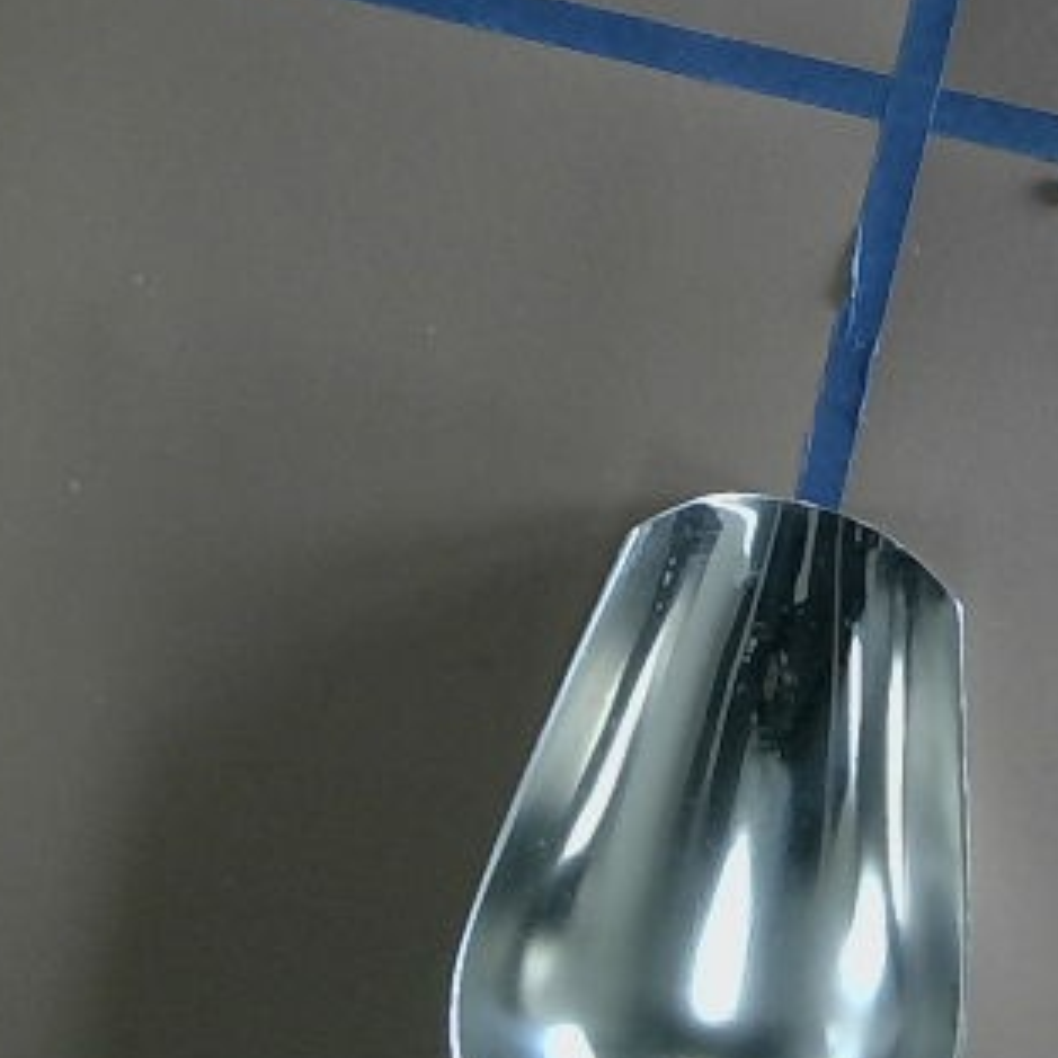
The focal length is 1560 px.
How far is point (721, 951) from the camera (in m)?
0.315
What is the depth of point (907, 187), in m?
0.341
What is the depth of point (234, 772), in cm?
33.6
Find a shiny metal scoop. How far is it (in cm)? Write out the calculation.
Location: (711, 951)
Edges: (508, 816), (960, 967)
Apparent size = √((960 - 508)² + (967 - 816)²) = 477 px
Real size ≈ 9.6 cm
Distance = focal length × real size / apparent size = 1560 × 9.6 / 477 = 31.4 cm
